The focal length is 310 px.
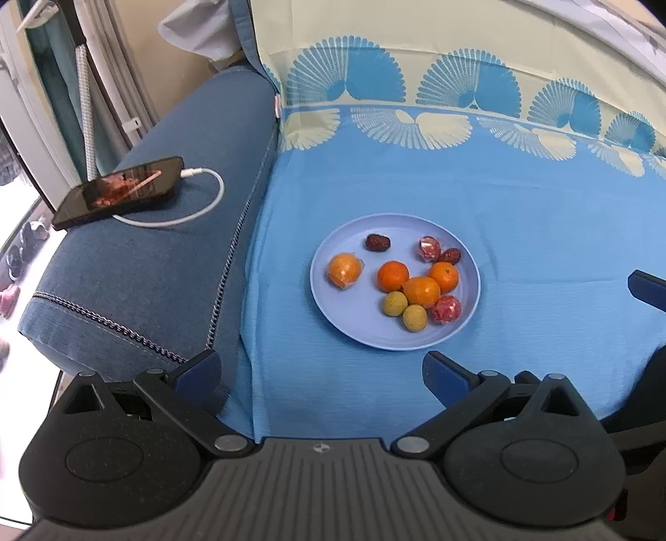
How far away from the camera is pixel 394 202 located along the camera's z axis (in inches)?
18.34

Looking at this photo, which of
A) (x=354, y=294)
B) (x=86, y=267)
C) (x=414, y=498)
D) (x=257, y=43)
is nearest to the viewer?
(x=414, y=498)

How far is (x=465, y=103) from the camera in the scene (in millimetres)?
590

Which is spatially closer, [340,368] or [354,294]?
[340,368]

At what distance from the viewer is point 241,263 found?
378 mm

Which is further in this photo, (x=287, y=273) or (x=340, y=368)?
(x=287, y=273)

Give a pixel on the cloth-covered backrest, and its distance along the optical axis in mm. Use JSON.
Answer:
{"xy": [416, 63], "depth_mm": 541}

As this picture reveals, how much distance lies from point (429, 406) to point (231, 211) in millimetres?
326

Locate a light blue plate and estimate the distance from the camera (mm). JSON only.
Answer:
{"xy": [333, 310], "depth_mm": 345}

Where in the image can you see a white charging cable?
(183, 217)

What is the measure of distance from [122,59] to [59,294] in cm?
87.6

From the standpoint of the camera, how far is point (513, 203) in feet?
1.43

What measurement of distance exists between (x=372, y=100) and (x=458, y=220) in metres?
0.38

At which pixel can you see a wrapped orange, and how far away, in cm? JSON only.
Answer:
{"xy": [344, 271], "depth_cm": 34.9}

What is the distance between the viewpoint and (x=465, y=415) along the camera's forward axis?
0.07 m

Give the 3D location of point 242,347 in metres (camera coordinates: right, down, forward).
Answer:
(-0.088, 0.076, 0.320)

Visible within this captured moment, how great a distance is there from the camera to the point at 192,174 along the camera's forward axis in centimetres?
28.9

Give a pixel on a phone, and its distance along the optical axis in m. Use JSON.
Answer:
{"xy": [119, 192], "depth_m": 0.265}

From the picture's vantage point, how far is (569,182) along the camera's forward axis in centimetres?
45.5

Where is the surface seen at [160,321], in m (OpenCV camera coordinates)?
(-0.138, 0.038, 0.234)

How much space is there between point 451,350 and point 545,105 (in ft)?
2.32

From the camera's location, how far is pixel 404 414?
0.27m
